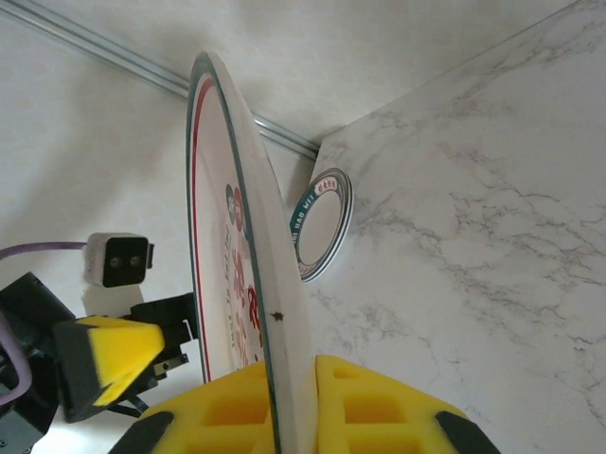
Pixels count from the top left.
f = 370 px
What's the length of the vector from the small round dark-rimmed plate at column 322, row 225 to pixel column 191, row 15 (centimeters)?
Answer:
36.6 cm
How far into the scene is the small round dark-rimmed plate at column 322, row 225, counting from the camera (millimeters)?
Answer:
620 mm
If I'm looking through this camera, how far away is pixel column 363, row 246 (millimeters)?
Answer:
531 mm
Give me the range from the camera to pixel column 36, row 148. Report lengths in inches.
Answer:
24.9 in
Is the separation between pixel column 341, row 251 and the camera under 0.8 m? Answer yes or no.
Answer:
yes
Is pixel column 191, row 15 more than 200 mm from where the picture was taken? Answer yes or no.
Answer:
yes
